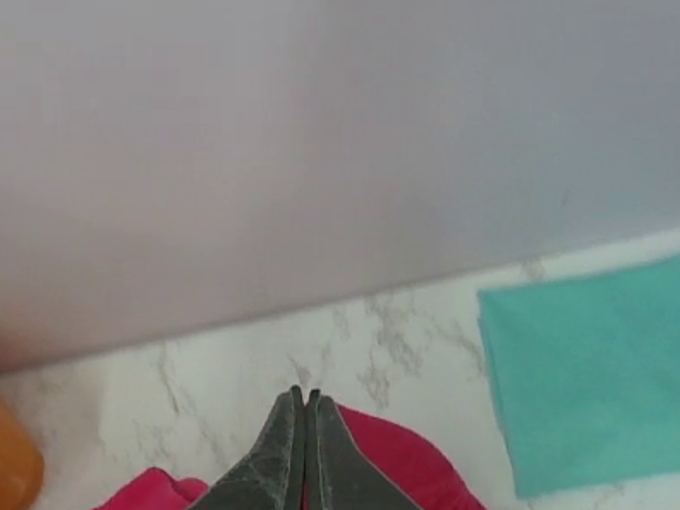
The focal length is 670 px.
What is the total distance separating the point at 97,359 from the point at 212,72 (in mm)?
433

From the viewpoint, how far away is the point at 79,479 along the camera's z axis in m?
0.700

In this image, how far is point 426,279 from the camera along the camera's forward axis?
2.368 ft

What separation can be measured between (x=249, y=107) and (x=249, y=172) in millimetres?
70

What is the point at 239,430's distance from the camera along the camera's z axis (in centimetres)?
68.1

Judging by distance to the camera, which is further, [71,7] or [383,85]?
[383,85]

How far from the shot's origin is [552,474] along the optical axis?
554mm

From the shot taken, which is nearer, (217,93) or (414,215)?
(217,93)

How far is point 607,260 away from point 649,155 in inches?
4.65

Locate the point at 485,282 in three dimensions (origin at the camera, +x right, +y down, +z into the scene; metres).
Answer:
(0.150, 0.030, 0.705)

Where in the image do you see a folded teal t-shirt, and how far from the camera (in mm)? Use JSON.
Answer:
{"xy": [636, 370], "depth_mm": 583}

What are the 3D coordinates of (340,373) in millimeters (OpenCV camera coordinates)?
(1, 123, 687)

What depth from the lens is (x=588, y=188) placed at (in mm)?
629

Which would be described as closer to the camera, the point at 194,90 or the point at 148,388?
the point at 194,90

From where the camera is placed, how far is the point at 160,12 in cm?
47.8

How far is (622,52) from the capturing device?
20.52 inches

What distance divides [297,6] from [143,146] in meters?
0.181

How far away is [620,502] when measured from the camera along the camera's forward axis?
1.766 feet
